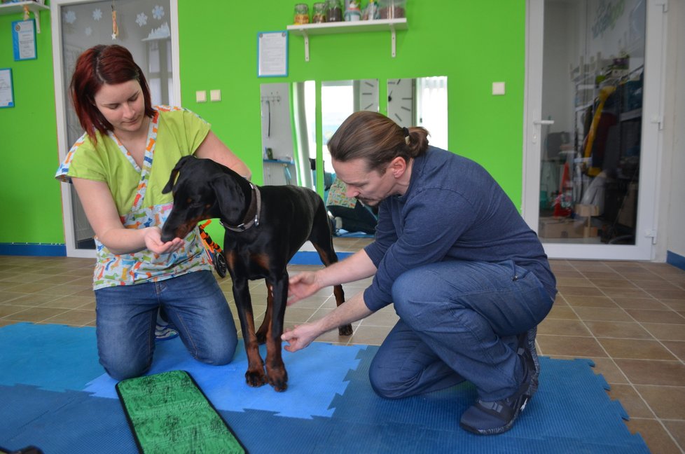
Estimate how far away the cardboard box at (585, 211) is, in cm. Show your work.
Opposite edges: (574, 211), (600, 213)
True span ≈ 22.1 cm
Apparent span = √((600 − 574)² + (213 − 211)²) = 26 px
Focal length ≈ 500 px
Depth = focal length × true span ÷ apparent span = 500 × 22.1 ÷ 26 = 425.0 cm
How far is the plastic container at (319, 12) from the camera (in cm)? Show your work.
Opposite edges: (319, 2), (319, 23)
True span ≈ 17.8 cm
Apparent span = 23 − 2 = 21 px
Depth = focal length × true span ÷ apparent span = 500 × 17.8 ÷ 21 = 423.8 cm
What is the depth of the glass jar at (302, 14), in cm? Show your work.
Opposite edges: (301, 3), (301, 24)
True span ≈ 18.2 cm
Apparent span = 24 − 3 = 21 px
Depth = focal length × true span ÷ apparent span = 500 × 18.2 ÷ 21 = 433.3 cm
